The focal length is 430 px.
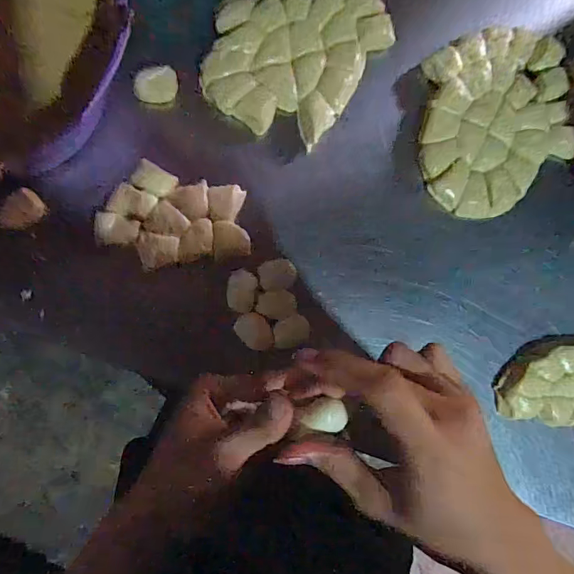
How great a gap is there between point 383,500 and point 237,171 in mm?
368

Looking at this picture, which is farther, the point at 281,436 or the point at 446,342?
the point at 446,342

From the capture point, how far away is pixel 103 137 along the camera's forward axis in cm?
45.6

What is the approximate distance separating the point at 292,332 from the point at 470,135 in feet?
0.971

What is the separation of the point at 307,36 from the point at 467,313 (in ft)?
1.167

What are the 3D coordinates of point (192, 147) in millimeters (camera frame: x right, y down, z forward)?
(-103, -147, 478)

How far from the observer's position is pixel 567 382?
1.684 feet

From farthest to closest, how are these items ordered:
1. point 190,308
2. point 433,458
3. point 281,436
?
point 190,308, point 281,436, point 433,458

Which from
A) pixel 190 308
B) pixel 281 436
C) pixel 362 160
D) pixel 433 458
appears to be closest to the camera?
pixel 433 458

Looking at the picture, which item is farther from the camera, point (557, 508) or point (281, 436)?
point (557, 508)

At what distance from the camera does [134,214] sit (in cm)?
44.7

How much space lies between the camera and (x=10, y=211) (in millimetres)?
430

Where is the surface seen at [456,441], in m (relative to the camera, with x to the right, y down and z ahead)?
(0.079, 0.074, 0.201)

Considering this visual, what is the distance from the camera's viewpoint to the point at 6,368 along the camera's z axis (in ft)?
1.341

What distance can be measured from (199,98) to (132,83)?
2.70 inches

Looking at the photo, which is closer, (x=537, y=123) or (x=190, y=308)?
(x=190, y=308)

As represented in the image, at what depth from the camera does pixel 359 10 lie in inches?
19.97

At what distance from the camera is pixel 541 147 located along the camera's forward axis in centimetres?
52.9

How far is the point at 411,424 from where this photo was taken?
19.7 cm

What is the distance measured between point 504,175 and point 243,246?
307 millimetres

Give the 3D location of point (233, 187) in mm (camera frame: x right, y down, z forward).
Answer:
(-58, -102, 467)

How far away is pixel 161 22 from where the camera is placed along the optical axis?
18.19 inches

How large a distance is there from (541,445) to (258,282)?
15.34 inches
